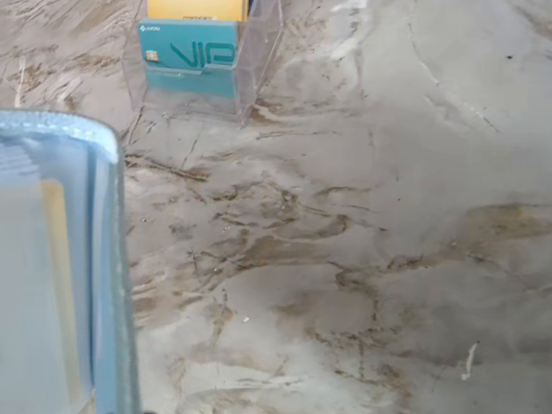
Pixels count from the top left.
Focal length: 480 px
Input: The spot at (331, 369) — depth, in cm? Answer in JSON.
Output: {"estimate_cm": 28.7}
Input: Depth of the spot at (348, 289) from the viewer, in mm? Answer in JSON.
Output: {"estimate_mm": 305}
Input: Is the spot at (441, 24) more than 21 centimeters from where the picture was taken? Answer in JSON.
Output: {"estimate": true}
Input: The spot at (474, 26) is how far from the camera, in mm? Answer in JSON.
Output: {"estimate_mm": 369}
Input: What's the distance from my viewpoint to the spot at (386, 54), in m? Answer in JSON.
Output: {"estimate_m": 0.373}
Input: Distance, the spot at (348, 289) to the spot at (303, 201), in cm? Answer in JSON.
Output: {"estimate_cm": 5.9}
